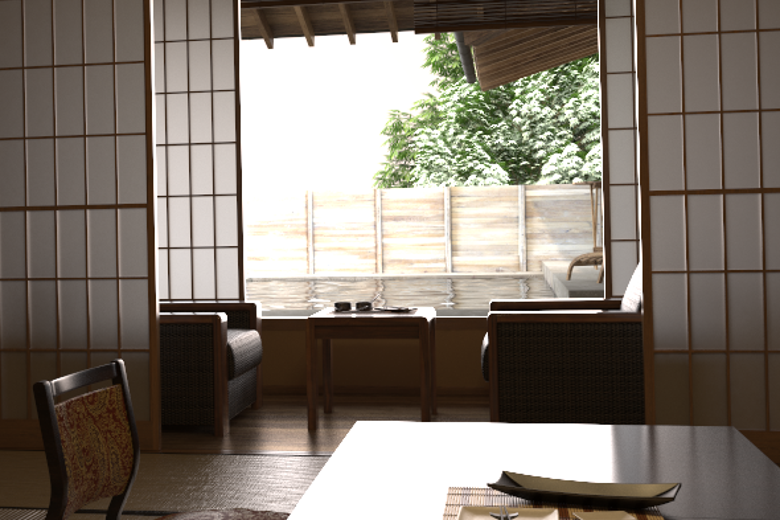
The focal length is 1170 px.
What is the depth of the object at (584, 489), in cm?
228.0
